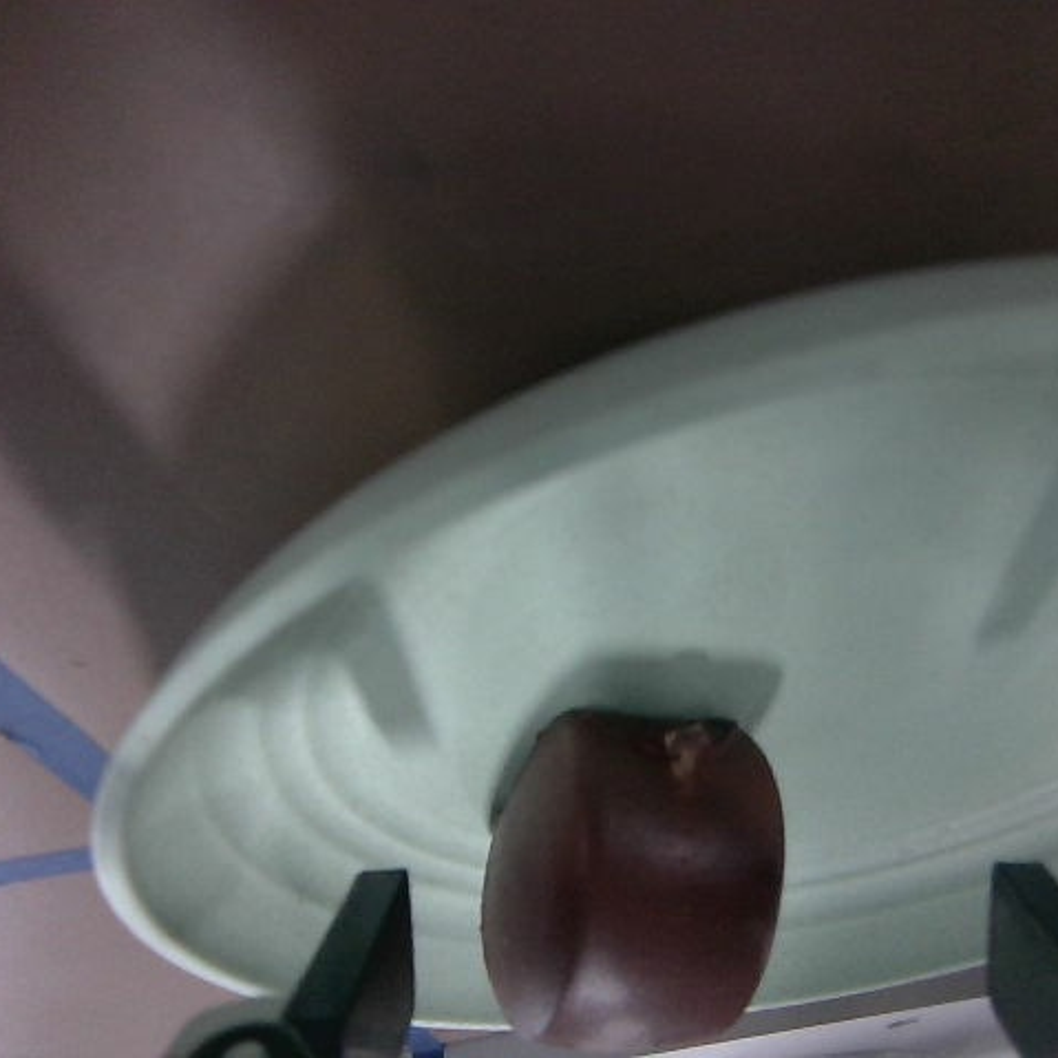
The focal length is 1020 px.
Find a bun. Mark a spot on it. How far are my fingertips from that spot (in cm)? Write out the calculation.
Where the fingertips would meet: at (694, 899), depth ≈ 16.0 cm
Bun: at (637, 880), depth ≈ 13.6 cm
Ahead = object depth - fingertip depth = 13.6 - 16.0 = -2.4 cm
Right of the fingertips ≈ -1.0 cm
Down from the fingertips ≈ -1.1 cm
Total distance = √(ahead² + right² + down²) = √((-2.4)² + (-1.0)² + (-1.1)²) = 2.8 cm
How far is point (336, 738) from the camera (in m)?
0.147
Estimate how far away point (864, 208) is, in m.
0.093
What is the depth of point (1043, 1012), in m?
0.128
